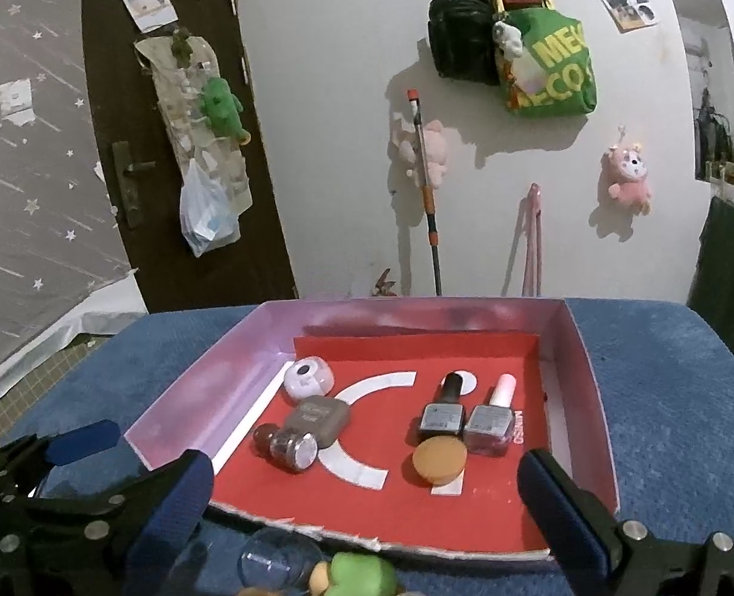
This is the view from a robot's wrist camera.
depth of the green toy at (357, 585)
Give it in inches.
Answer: about 5.6in
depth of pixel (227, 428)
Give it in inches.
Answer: about 12.4in
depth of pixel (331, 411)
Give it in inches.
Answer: about 11.5in
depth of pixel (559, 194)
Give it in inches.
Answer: about 47.0in
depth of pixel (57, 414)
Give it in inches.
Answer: about 14.9in
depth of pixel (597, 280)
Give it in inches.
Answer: about 49.9in
